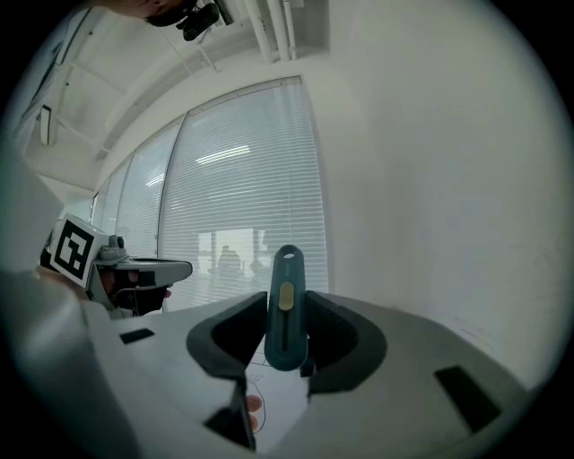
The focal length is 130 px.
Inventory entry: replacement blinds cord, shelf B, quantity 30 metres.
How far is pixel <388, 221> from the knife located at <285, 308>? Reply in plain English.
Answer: About 58.9 cm apart.
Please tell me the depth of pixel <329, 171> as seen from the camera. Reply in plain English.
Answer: It's about 56.7 cm away.
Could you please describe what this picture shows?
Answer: A fisheye view of a white room with blinds over tall windows, where black gripper jaws hold a dark teal utility knife and a second gripper device with a black-and-white square marker is at the left.
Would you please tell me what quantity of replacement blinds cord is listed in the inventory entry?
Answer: 30 metres
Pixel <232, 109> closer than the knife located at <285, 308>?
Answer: no
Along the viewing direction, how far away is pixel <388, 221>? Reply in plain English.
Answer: Roughly 49.1 cm from the viewpoint.
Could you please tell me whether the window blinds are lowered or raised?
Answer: They are lowered.
